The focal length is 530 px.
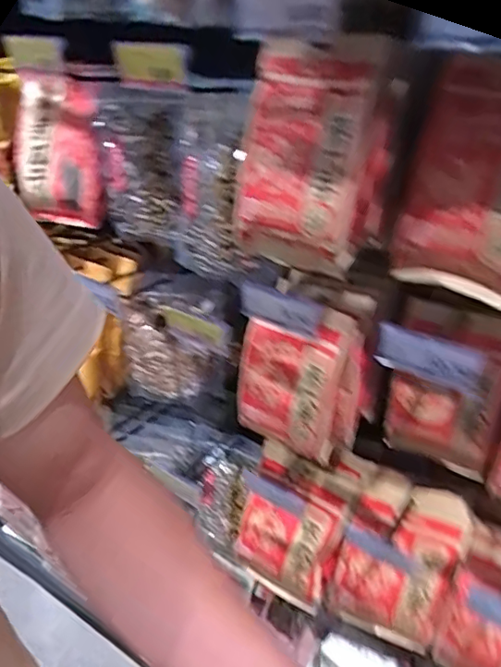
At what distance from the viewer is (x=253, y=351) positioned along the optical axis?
686 millimetres

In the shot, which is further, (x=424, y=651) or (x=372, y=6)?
(x=424, y=651)

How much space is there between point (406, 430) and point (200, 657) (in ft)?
1.65

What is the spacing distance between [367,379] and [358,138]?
0.33 m

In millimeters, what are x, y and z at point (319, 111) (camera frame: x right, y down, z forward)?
(68, -220, 522)

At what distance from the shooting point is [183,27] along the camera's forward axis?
2.098 feet

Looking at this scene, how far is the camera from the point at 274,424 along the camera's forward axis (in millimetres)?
708

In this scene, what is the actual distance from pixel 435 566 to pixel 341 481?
0.596ft

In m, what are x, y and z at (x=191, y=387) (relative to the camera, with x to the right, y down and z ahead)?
(-0.111, 0.102, 0.996)

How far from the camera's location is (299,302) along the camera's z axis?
1.859 feet

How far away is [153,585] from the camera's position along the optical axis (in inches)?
12.49

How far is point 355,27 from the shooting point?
20.83 inches

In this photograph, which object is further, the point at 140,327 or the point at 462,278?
the point at 140,327

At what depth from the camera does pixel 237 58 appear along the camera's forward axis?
58.0 centimetres

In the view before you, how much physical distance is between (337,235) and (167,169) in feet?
1.27

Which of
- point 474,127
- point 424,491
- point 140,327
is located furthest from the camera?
point 140,327

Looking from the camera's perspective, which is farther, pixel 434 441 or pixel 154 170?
pixel 154 170

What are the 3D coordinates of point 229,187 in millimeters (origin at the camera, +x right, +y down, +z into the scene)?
(-27, -188, 676)

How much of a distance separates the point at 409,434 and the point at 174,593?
1.636 ft

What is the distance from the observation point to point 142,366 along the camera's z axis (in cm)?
97.1

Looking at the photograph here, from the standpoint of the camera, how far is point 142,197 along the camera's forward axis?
848 millimetres

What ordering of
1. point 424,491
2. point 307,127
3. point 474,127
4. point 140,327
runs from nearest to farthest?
point 474,127, point 307,127, point 424,491, point 140,327

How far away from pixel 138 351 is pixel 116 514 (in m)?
0.65
